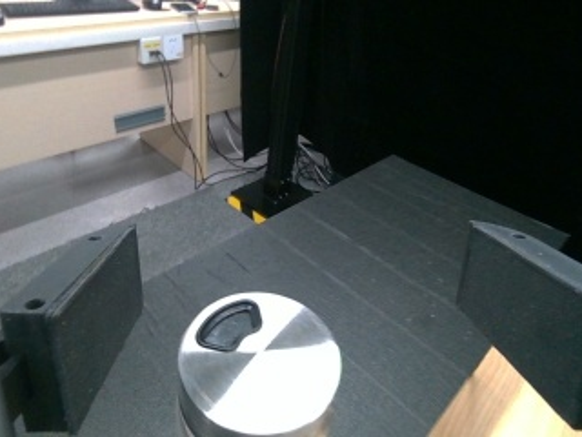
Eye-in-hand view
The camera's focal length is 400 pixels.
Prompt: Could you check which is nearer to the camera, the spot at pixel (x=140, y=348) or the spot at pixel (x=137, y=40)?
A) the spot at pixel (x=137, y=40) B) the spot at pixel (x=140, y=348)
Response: B) the spot at pixel (x=140, y=348)

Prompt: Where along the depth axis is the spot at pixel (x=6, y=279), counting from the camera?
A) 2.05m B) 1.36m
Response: B) 1.36m

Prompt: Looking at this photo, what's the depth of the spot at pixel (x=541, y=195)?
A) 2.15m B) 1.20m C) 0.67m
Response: B) 1.20m

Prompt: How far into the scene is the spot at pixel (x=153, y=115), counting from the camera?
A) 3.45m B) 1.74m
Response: B) 1.74m

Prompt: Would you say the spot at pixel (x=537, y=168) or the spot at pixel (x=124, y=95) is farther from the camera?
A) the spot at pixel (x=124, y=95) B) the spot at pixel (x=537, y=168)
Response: A) the spot at pixel (x=124, y=95)

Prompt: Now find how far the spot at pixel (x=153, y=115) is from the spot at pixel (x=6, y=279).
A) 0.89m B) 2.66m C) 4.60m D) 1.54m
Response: A) 0.89m

